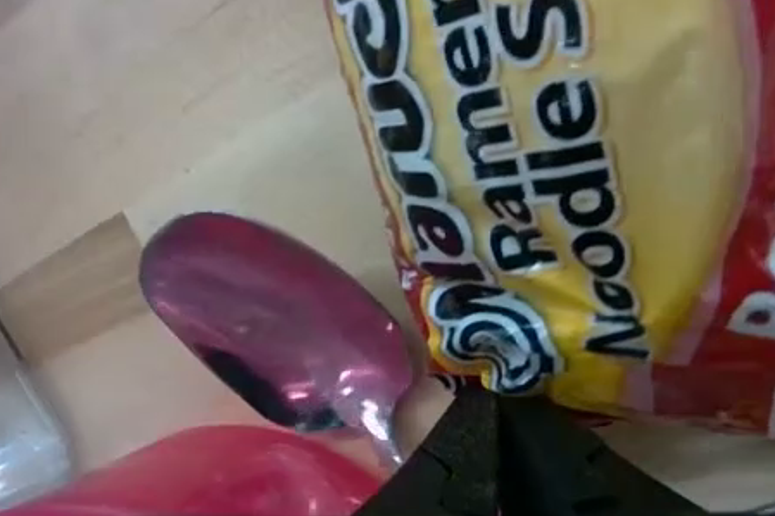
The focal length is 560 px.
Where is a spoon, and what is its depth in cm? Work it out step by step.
Position in the image: (270, 313)
Endpoints: (169, 225), (390, 420)
Size in pixels = sqrt((390 - 169)^2 + (420 - 225)^2) = 295 px
True size: about 5.5 cm
Depth = focal length * true size / size in pixels = 560 * 5.5 / 295 = 10.4 cm
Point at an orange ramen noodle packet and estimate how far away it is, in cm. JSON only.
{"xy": [677, 156], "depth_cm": 7.5}
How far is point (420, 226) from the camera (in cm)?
9.0
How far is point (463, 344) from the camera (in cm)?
9.4
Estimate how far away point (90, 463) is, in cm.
14.9
